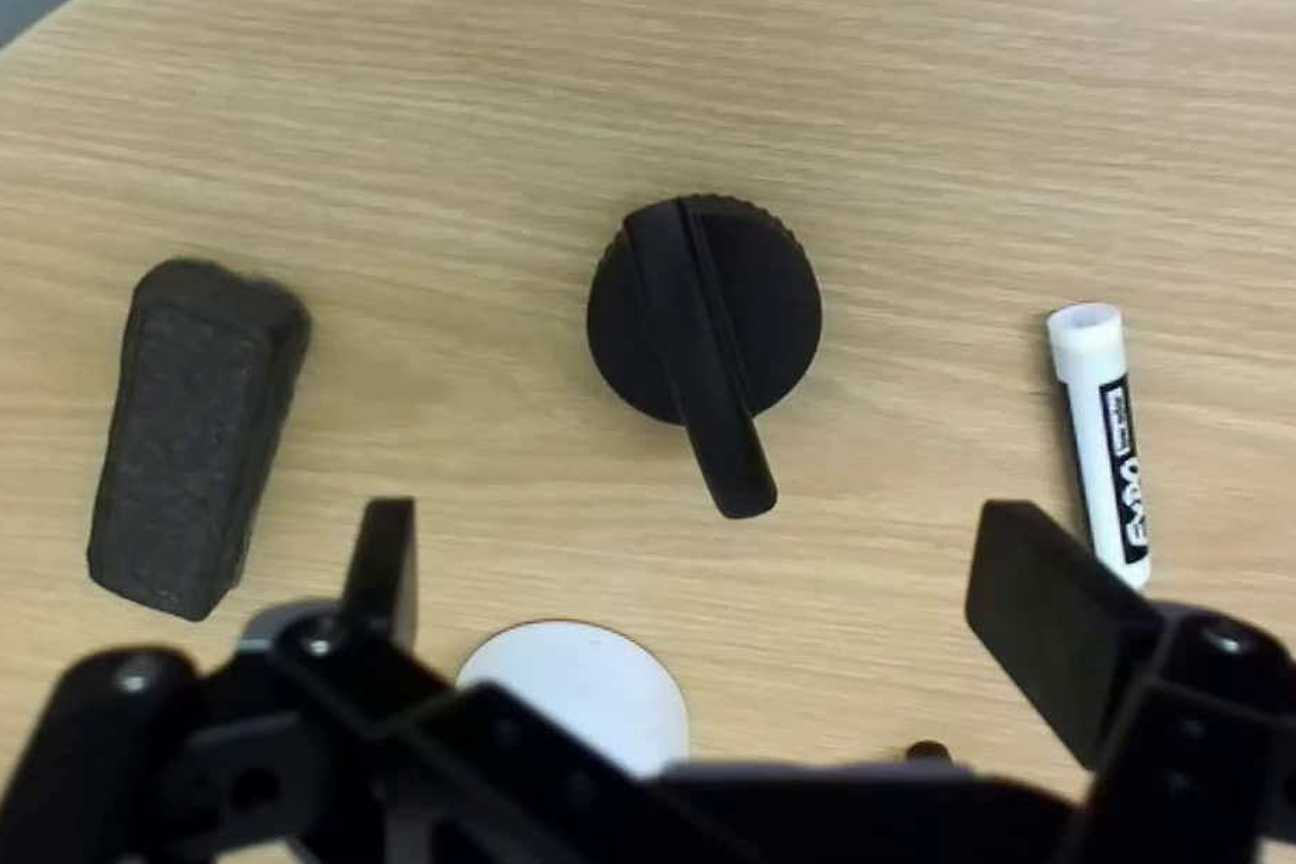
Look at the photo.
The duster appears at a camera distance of 343 mm.
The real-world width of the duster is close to 54 mm.
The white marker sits 305 mm from the camera.
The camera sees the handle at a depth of 267 mm.
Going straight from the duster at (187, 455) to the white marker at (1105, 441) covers 285 mm.
